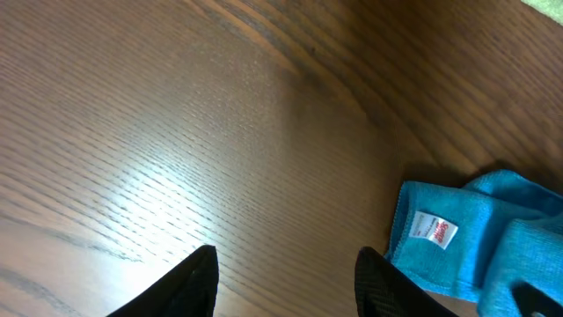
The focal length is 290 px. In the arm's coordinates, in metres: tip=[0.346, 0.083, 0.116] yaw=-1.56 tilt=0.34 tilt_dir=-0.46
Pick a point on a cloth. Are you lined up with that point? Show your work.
Cloth: at (501, 255)
Going straight down, the gripper lands at: (256, 176)
Gap right in the picture ≈ 0.174 m
Gap up in the picture ≈ -0.053 m
Picture right, in the arm's axes = (cos(yaw), sin(yaw)) = (cos(-1.56), sin(-1.56)) = (0.011, -1.000)
Picture up, in the arm's axes = (-sin(yaw), cos(yaw)) = (1.000, 0.011)
Move = gap right * picture right + gap up * picture up = 0.174 * (0.011, -1.000) + (-0.053) * (1.000, 0.011) = (-0.051, -0.175) m
Target = tip + move = (0.346, 0.083) + (-0.051, -0.175) = (0.295, -0.092) m
Distance to move = sqrt((-0.051)^2 + (-0.175)^2) = 0.182 m
Lined up (within 0.02 m)? 0.182 >= 0.02, so no
